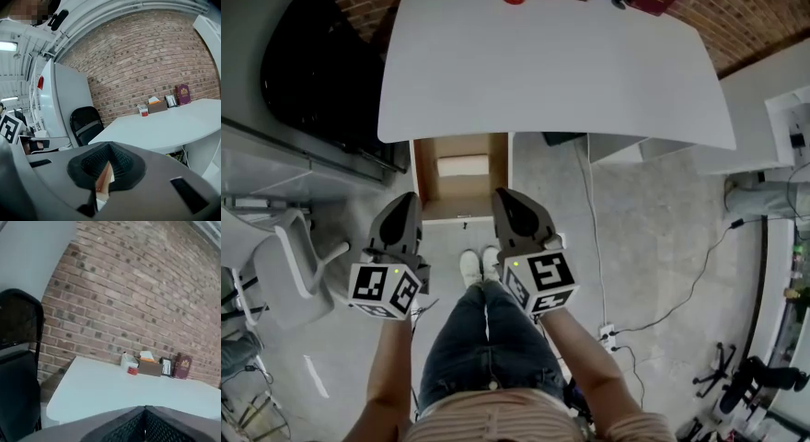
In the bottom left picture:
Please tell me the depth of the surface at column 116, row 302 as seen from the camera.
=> 33.4 inches.
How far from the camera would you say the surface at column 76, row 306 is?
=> 31.7 inches.
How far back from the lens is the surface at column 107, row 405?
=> 12.2 inches.
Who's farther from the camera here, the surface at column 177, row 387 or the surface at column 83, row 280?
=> The surface at column 83, row 280.
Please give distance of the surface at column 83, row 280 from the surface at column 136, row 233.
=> 23.9 inches.
